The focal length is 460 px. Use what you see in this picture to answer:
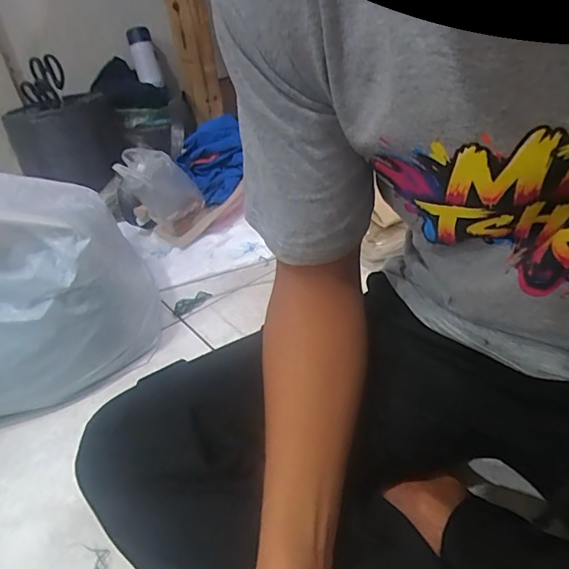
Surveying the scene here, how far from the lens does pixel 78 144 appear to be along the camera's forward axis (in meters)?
1.037

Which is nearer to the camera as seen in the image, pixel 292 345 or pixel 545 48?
pixel 545 48

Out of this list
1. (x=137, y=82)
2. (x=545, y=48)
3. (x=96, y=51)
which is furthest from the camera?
(x=137, y=82)

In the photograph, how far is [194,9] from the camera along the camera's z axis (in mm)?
1022

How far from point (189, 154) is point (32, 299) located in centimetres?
57.8

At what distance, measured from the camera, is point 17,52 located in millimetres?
1061

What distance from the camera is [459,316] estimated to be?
40.2 centimetres

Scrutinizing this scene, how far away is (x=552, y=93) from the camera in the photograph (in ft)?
0.648

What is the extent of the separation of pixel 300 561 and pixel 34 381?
483 millimetres

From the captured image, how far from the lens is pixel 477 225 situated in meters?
0.287

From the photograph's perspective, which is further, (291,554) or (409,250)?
(409,250)

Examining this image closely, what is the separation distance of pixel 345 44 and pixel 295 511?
0.282m

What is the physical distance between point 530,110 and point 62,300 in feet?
1.824

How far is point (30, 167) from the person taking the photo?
0.987 metres

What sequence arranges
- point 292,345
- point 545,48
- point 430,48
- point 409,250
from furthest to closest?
point 409,250 > point 292,345 > point 430,48 > point 545,48

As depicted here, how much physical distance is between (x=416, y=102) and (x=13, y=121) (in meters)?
1.048

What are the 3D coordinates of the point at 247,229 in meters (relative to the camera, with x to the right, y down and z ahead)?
(-0.077, -0.113, 0.951)

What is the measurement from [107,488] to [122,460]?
25 mm

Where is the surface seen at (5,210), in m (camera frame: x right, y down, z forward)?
(-0.355, -0.095, 0.587)

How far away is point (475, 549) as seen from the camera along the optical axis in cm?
36.5

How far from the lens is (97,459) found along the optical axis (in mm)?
381

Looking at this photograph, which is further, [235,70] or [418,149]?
[235,70]

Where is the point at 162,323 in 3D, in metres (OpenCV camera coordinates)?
(-0.211, 0.067, 0.800)
